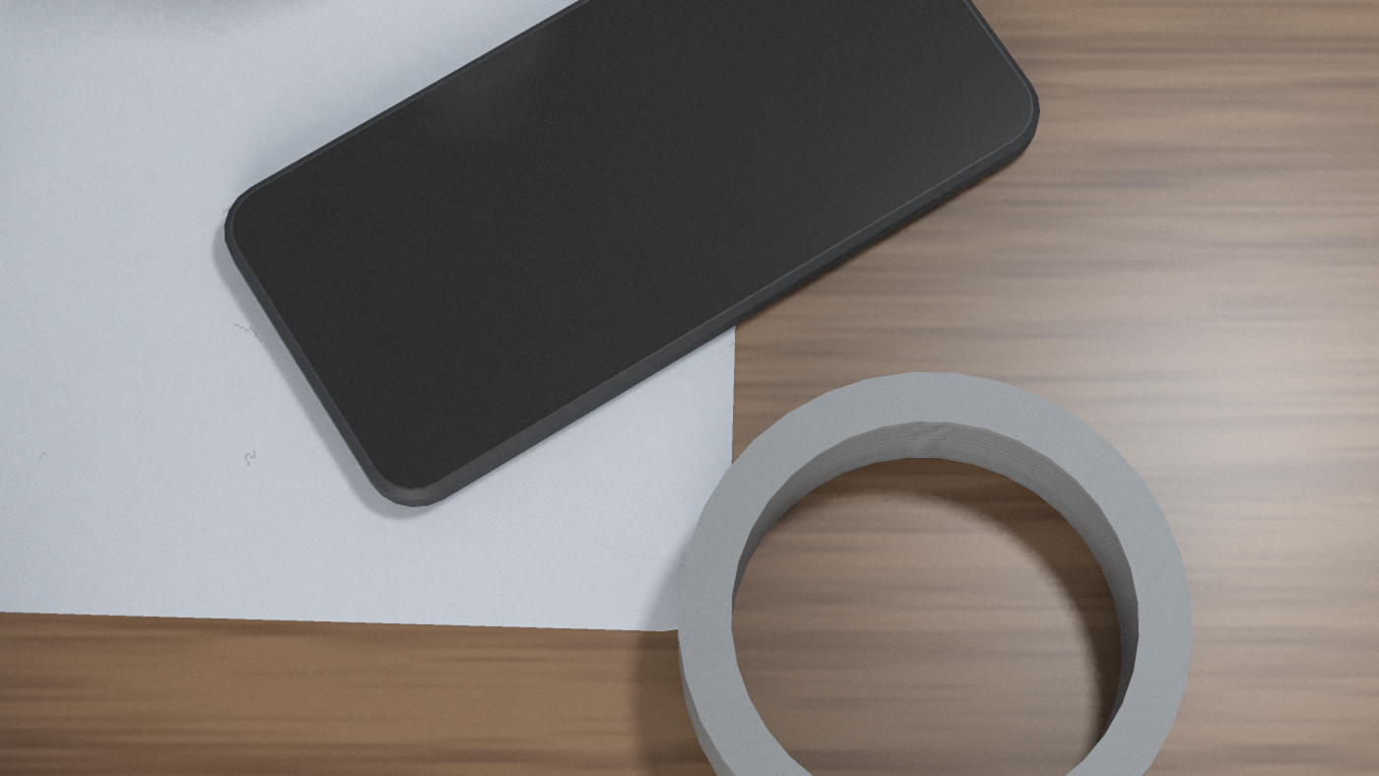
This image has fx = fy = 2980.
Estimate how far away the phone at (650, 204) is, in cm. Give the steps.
Physical span ≈ 7.6 cm
Edge pixels: (541, 21), (726, 330)
Span in pixels = √((726 - 541)² + (330 - 21)²) = 360 px
Distance from the camera = focal length × physical span / span in pixels = 2980 × 7.6 / 360 = 62.9 cm
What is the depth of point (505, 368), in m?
0.59
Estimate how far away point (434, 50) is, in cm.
61.6
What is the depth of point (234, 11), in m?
0.62
